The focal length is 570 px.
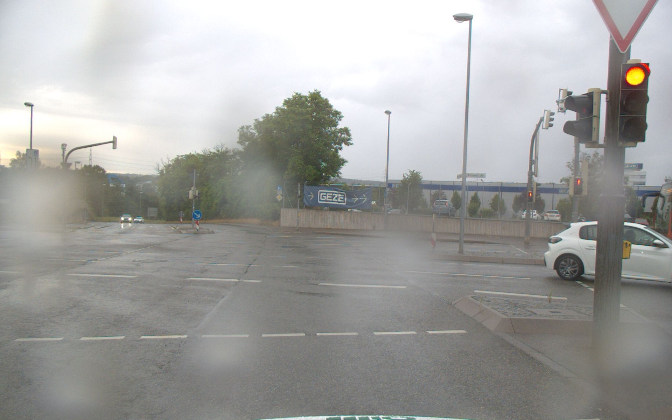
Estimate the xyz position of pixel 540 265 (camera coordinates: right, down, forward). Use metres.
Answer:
(5.00, 1.41, 14.18)

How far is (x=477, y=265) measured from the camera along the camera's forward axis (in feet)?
54.3

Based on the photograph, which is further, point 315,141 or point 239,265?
point 315,141

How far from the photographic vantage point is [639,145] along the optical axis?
6.08 meters

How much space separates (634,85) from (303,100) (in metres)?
44.0

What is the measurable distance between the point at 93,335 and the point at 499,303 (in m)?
5.60

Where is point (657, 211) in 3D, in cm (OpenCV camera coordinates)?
(1261, 18, 2254)

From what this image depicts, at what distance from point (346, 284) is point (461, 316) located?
12.9 feet

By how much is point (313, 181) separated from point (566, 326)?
43.3m

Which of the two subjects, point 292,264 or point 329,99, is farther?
point 329,99

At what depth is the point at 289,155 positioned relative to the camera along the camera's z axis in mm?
50198

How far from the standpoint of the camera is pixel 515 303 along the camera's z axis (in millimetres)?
8462

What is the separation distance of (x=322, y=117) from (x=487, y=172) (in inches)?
1159

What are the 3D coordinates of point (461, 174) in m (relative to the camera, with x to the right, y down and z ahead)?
(4.35, -1.11, 20.42)

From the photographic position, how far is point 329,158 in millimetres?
50161

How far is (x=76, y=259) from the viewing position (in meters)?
17.2

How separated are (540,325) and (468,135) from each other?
1321 centimetres

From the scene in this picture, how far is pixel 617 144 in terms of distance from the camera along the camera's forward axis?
6.32 metres

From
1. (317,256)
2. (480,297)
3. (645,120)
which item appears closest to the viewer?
(645,120)

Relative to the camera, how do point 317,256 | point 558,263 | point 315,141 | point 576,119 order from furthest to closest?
point 315,141
point 317,256
point 558,263
point 576,119

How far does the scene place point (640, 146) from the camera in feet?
20.7

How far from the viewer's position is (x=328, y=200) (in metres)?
43.6

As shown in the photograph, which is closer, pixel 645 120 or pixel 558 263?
pixel 645 120
